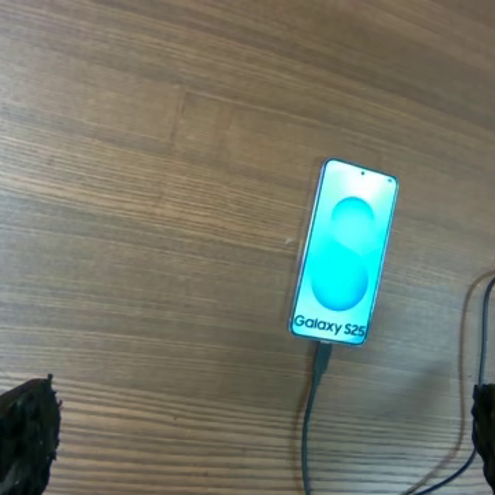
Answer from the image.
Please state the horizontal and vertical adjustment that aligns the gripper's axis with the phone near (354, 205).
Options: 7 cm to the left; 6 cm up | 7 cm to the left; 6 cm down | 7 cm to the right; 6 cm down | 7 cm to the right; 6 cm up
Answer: 7 cm to the right; 6 cm down
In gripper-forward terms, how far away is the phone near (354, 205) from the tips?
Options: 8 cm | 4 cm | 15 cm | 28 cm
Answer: 28 cm
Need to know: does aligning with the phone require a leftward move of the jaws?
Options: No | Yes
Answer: No
